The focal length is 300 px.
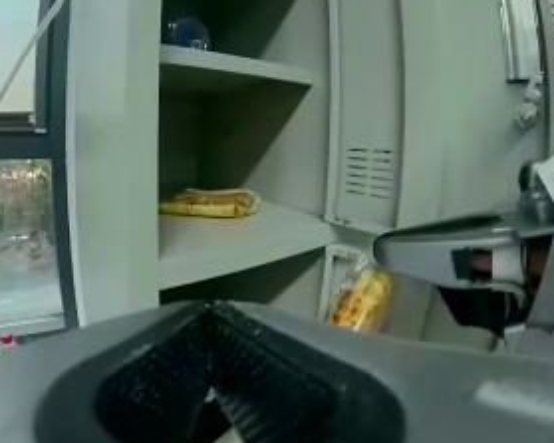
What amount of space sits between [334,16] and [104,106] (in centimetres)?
31.4

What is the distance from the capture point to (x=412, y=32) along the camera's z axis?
288mm

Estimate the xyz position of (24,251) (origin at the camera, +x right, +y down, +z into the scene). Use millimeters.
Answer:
(-760, 131, 732)

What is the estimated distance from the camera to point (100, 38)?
0.259m

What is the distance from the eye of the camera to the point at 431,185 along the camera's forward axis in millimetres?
318

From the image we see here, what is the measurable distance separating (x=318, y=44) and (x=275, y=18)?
0.117 m

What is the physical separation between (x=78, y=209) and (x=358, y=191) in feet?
1.671

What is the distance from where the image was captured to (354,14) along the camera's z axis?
33.4cm

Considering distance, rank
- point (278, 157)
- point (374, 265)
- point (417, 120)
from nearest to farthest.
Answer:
point (374, 265) < point (417, 120) < point (278, 157)

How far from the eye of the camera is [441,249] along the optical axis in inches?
7.36

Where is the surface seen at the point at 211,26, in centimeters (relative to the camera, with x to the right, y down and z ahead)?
(-13.3, -43.7, 57.0)

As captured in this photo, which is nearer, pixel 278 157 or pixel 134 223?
pixel 134 223

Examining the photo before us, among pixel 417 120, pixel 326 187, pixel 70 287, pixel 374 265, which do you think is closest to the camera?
pixel 374 265

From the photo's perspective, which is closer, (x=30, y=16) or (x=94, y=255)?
(x=94, y=255)

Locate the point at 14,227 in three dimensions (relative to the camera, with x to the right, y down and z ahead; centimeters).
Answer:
(-76.9, 5.6, 69.2)

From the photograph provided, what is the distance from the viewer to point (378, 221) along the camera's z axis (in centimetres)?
38.0

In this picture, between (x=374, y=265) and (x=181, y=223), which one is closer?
(x=374, y=265)

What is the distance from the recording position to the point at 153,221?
0.242m

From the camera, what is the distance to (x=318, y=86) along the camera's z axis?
1.332 ft

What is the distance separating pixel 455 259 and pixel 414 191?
0.544 ft

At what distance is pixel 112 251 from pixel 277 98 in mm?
351

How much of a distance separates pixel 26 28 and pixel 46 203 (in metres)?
0.539

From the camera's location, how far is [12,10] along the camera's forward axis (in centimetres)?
48.7
